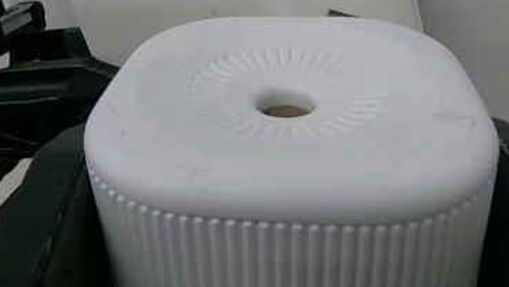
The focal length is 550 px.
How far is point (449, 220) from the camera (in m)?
0.063
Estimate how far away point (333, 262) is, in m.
0.062
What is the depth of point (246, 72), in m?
0.092
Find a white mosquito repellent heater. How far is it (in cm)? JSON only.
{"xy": [287, 143], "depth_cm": 7.0}
